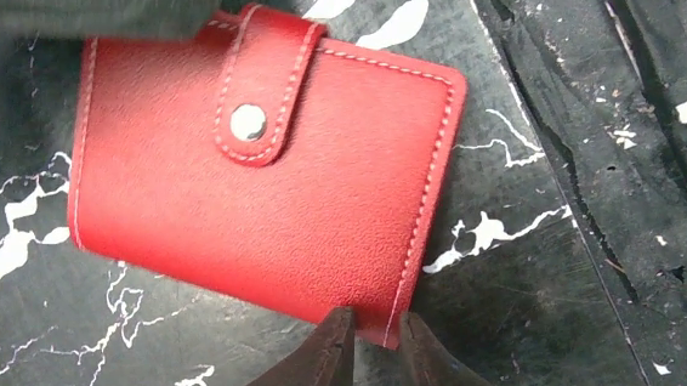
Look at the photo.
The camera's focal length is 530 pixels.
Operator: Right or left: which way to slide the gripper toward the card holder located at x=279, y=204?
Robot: left
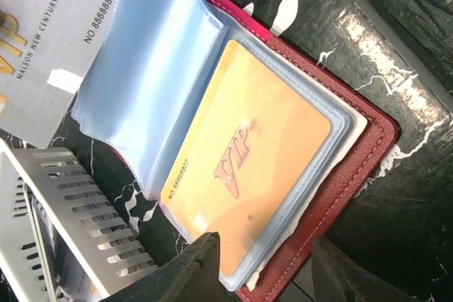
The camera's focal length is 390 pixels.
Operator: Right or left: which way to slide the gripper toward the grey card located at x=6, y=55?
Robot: left
